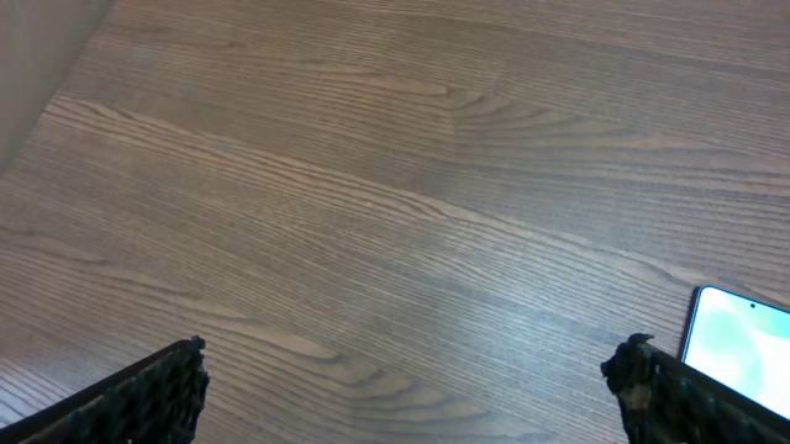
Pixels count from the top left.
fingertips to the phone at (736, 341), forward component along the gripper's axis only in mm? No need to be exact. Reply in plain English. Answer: 168 millimetres.
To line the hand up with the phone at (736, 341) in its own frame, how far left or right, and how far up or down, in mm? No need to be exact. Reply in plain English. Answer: Shift 266 millimetres right and 147 millimetres down.
